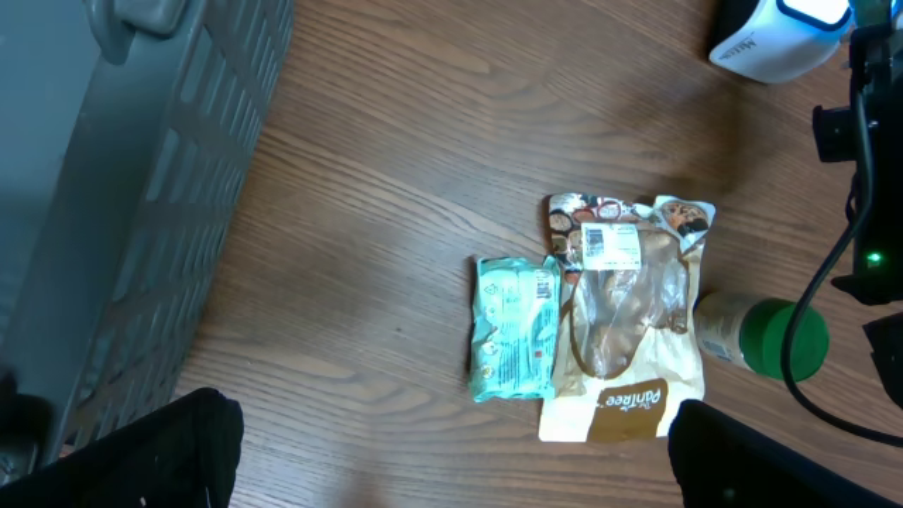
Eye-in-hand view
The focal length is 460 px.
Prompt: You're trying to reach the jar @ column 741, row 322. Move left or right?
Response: Pretty sure it's right.

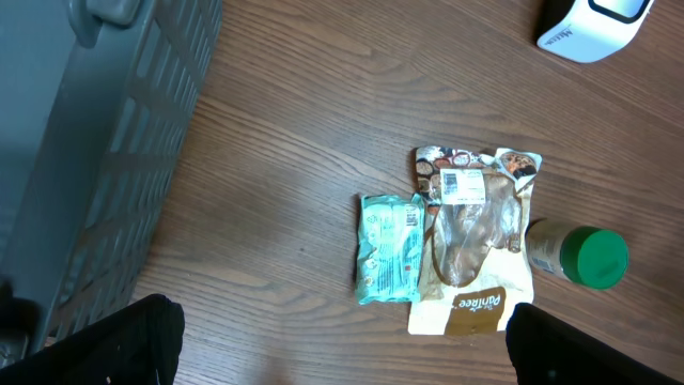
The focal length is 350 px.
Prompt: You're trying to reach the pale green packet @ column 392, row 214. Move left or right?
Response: Pretty sure it's right.

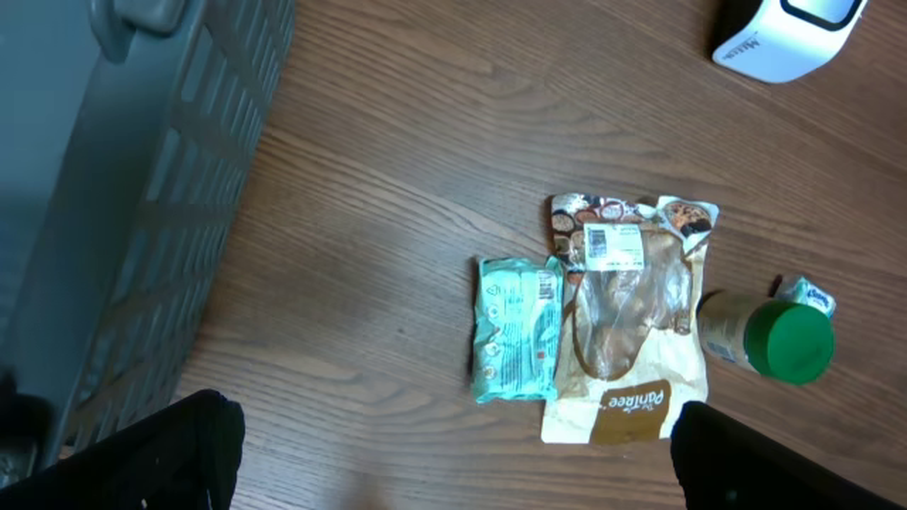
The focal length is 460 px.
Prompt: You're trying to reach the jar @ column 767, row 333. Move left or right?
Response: Pretty sure it's right.

